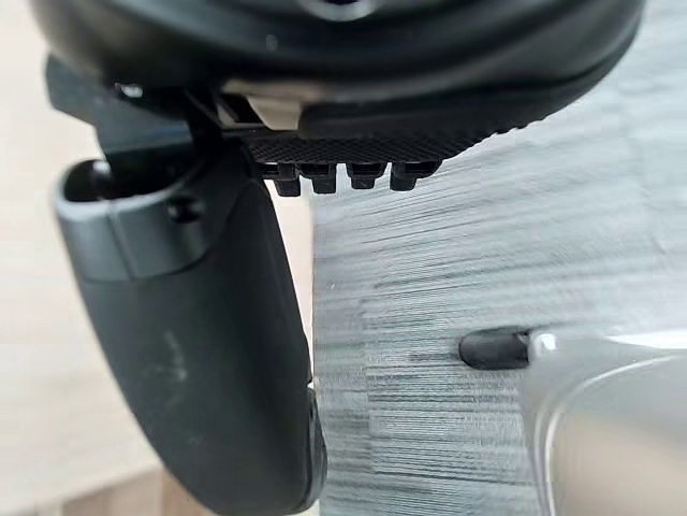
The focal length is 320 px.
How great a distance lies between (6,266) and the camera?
25.7cm

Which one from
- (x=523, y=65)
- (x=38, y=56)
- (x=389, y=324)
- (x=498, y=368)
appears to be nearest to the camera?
(x=523, y=65)

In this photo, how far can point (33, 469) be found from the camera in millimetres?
260

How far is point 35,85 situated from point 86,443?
331mm

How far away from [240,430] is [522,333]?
1.884 ft

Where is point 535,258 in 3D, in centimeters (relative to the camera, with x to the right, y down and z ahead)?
(32.3, -0.6, 56.3)

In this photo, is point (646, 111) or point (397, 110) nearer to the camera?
point (397, 110)

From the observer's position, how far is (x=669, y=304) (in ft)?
1.546

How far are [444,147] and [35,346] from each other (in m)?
0.363

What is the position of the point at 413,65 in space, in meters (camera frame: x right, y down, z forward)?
(0.009, -0.027, 0.045)

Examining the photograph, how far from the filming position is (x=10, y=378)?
0.827ft

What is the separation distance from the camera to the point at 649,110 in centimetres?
54.5

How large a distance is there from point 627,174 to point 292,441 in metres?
0.694

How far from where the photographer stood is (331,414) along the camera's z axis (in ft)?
2.157

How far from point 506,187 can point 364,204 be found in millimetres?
292

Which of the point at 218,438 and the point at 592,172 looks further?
the point at 592,172

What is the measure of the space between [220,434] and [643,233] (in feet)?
2.191

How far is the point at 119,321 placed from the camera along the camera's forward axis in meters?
0.050

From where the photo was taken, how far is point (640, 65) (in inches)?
22.37

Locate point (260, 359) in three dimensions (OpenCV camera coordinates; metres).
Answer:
(-0.016, 0.018, 0.060)

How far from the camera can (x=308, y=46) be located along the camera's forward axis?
42mm

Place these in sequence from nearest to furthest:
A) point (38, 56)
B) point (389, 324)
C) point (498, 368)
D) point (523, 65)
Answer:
point (523, 65) → point (38, 56) → point (498, 368) → point (389, 324)

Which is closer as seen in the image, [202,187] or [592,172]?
[202,187]
